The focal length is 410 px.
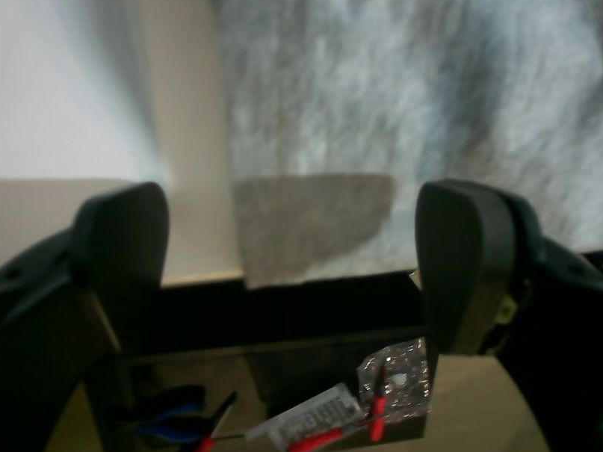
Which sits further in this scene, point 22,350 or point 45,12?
point 45,12

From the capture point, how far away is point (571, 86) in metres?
0.131

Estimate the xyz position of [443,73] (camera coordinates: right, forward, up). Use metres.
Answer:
(0.044, 0.127, 0.047)

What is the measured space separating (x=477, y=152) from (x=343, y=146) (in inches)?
1.81

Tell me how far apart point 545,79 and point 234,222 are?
0.360 ft

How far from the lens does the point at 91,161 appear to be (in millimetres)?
121

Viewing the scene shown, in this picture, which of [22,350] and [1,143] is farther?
[1,143]

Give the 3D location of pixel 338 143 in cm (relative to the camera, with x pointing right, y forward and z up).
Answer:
(1.2, 13.0, 2.6)

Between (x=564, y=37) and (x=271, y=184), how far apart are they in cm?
10.2

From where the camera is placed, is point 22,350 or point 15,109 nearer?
point 22,350

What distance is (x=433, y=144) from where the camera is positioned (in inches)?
5.29

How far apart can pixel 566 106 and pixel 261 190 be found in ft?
0.342

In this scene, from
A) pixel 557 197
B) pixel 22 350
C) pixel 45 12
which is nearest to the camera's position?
pixel 22 350

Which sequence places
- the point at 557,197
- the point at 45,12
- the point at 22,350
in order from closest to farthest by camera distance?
the point at 22,350 → the point at 45,12 → the point at 557,197

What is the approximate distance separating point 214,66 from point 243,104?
0.51 inches

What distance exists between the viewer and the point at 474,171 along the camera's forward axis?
0.456 feet

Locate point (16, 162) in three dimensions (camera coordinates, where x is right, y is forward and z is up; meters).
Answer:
(-0.083, 0.118, 0.018)

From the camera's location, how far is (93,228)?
0.251 ft

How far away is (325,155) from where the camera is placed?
13.1 centimetres

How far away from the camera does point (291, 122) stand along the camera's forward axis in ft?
0.406

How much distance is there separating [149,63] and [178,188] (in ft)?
0.121

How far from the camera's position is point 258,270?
146 mm

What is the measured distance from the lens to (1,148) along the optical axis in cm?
11.6
